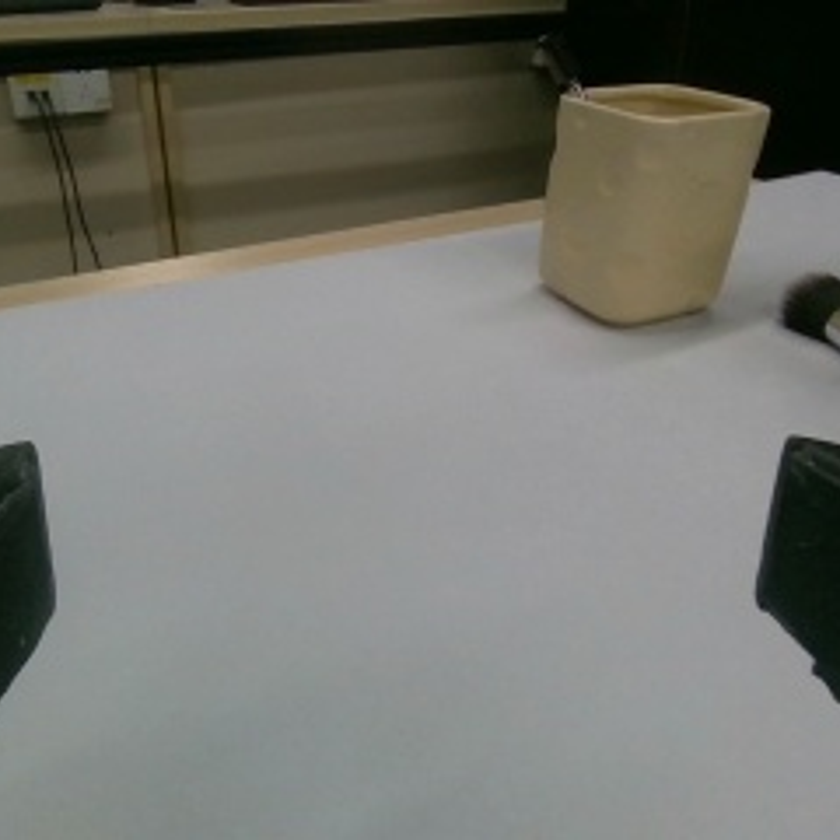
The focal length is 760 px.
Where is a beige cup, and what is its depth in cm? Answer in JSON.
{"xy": [656, 141], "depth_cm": 35.1}
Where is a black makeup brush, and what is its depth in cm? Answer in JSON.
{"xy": [820, 313], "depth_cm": 38.7}
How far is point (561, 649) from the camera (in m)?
0.229
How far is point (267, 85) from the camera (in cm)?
151.5
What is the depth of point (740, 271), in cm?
47.3
